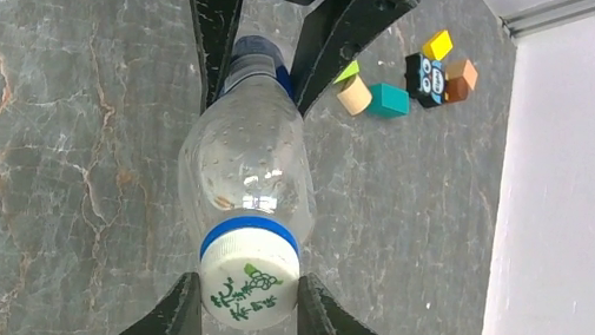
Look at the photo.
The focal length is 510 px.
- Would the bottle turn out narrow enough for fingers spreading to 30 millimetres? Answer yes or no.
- No.
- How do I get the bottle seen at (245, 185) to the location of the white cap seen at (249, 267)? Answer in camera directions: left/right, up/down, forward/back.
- 2 millimetres to the right / 25 millimetres down / 30 millimetres back.
